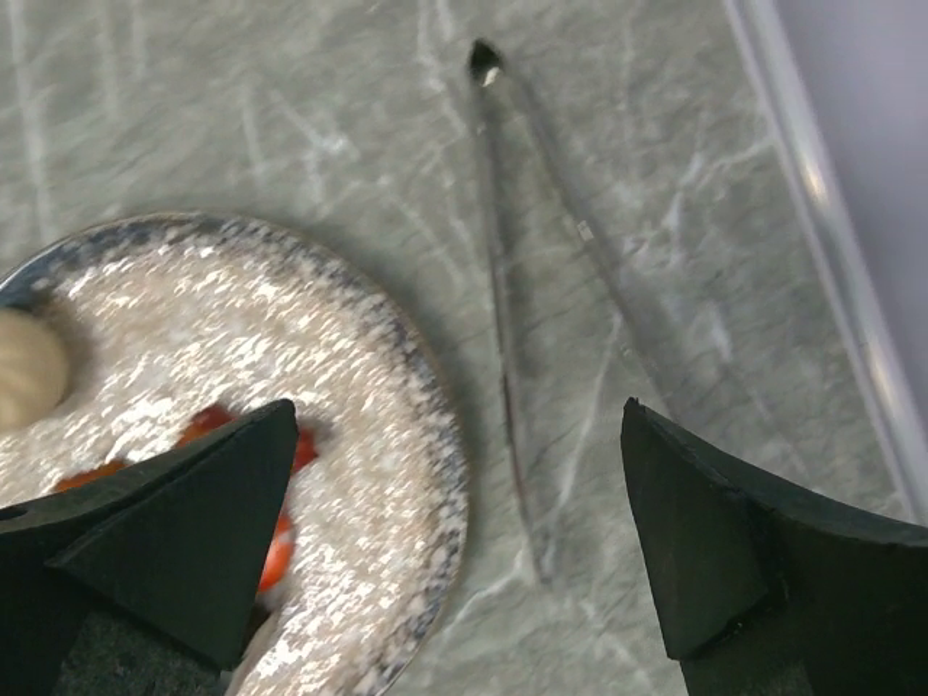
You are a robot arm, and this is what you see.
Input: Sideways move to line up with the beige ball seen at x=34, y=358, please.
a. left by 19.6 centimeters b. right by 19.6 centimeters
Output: a.
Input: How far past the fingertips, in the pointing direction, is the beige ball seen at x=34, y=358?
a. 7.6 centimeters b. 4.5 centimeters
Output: a.
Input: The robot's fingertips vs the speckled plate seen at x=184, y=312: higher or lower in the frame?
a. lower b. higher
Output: a.
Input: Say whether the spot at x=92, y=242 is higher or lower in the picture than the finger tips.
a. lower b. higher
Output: b.
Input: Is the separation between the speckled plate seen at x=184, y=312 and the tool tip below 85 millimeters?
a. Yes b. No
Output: b.
